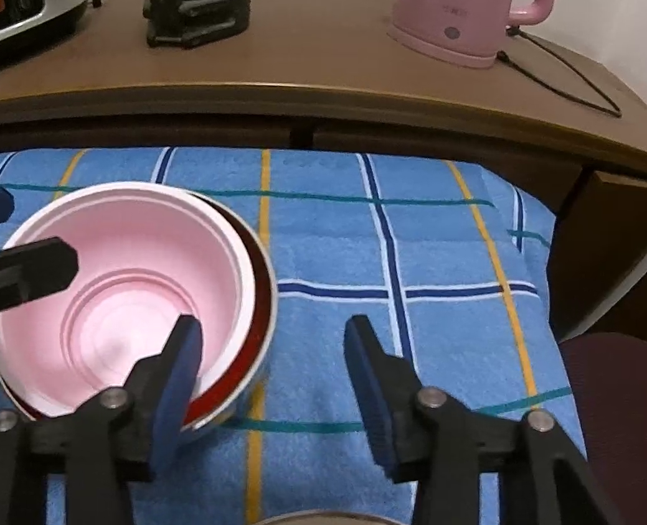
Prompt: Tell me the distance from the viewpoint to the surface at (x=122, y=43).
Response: Somewhere near 31.8 centimeters.

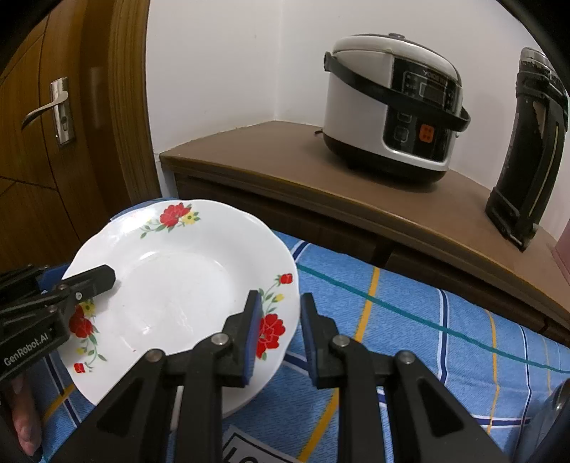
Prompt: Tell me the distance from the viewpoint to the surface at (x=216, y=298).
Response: Somewhere near 14.5 centimeters.

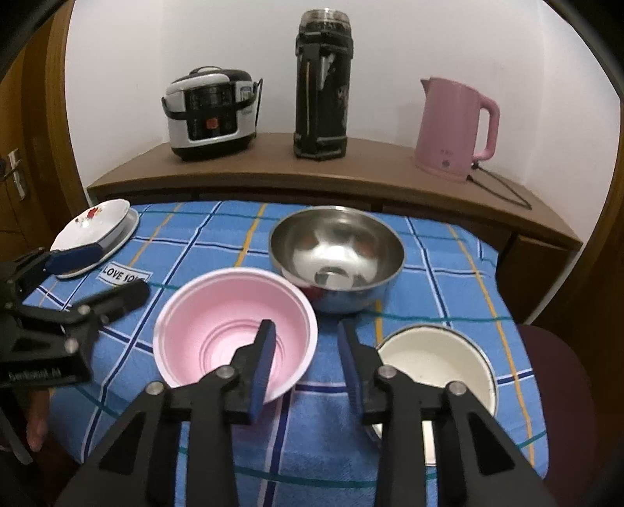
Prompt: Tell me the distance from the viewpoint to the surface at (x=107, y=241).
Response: Somewhere near 26.6 centimeters.

